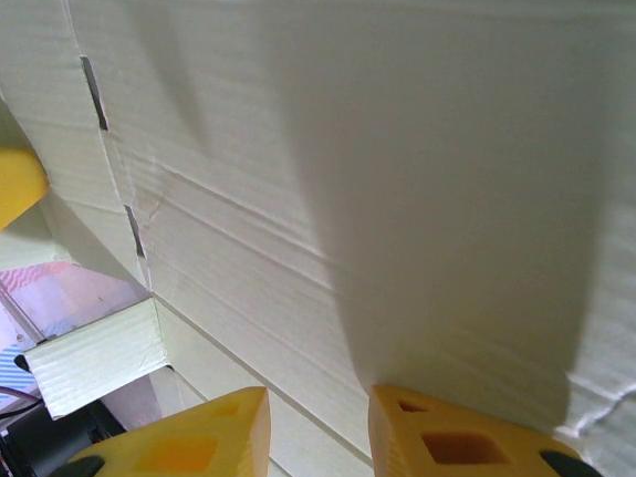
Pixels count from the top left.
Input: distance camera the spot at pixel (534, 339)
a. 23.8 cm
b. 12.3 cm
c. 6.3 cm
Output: c
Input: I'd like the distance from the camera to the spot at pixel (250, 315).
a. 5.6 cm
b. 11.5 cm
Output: b
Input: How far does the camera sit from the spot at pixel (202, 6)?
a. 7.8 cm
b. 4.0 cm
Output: a
